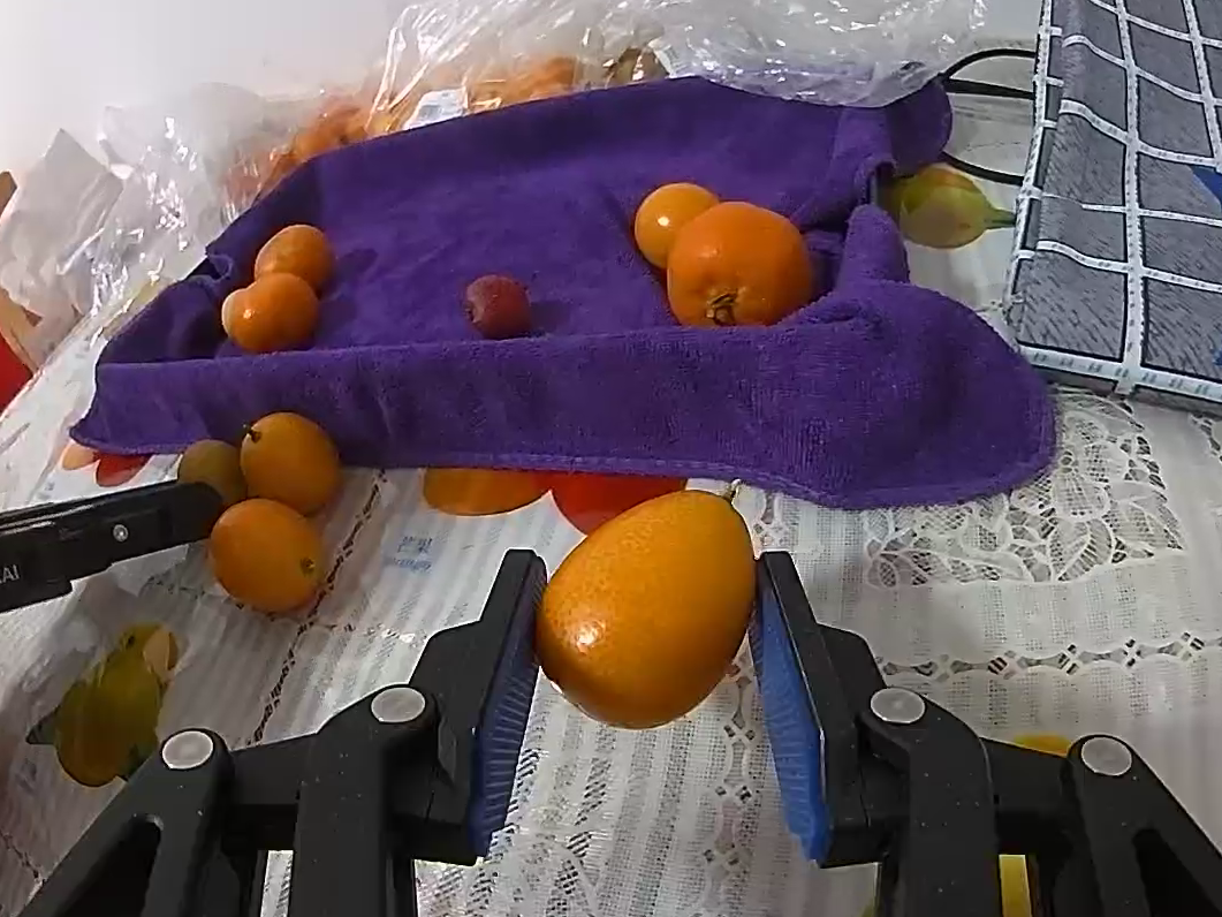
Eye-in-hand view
For the towel at (589, 345) versus the oval orange fruit at (649, 606) in the camera frame, the vertical direction is up.
depth from camera, the towel at (589, 345) vs the oval orange fruit at (649, 606): farther
